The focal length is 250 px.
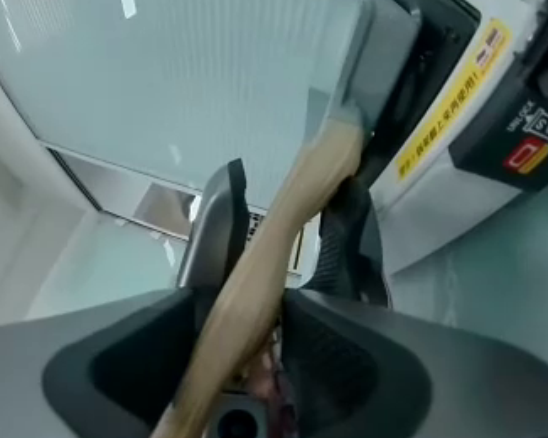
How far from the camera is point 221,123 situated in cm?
74.4

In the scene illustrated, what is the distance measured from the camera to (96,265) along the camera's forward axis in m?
1.824

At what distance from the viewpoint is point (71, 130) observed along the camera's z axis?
3.120 feet

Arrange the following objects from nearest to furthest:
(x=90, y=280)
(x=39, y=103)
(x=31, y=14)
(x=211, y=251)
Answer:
(x=211, y=251)
(x=31, y=14)
(x=39, y=103)
(x=90, y=280)

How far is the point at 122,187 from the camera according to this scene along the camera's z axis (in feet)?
7.149

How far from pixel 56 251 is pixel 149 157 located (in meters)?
1.877

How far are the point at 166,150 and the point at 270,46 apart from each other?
63.1 cm

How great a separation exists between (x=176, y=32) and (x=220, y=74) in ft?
0.517

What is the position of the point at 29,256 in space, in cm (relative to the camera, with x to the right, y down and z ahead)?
(-232.6, 50.1, 185.3)

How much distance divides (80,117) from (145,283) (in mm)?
1405

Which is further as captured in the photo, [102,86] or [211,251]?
[102,86]

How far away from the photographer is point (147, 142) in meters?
0.907

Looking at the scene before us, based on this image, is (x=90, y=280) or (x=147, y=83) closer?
(x=147, y=83)

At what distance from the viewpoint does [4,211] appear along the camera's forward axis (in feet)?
5.728

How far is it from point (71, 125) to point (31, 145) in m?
0.673

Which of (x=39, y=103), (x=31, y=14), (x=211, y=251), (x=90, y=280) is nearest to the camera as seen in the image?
(x=211, y=251)

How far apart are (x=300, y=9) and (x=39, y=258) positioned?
2852 millimetres

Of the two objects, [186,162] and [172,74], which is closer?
[172,74]

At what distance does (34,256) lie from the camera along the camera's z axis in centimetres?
186.8

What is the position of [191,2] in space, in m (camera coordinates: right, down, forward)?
(-0.169, -0.467, 0.407)

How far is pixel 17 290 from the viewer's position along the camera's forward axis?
1.715 meters

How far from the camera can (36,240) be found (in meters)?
1.926

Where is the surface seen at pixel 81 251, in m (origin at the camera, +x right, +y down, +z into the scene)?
(-1.605, 0.351, 1.832)
